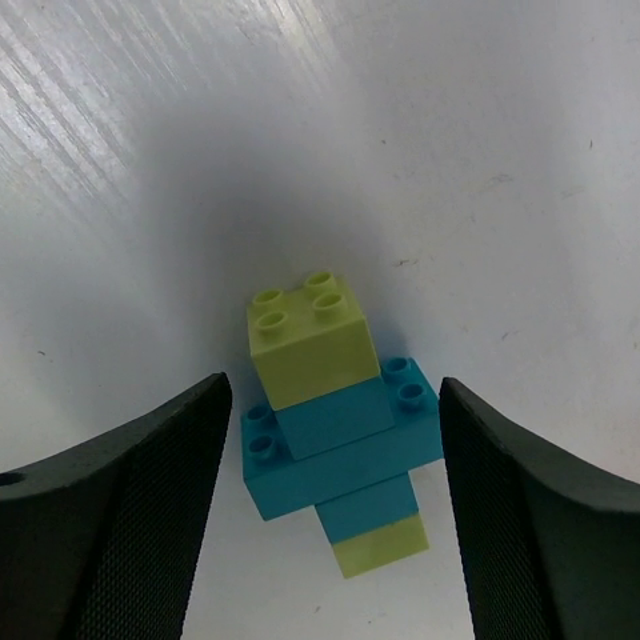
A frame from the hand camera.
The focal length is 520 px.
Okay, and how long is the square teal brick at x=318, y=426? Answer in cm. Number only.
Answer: 3.1
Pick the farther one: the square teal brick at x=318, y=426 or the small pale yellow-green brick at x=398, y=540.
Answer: small pale yellow-green brick
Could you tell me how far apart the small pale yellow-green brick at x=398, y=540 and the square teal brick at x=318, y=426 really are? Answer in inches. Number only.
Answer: 2.3
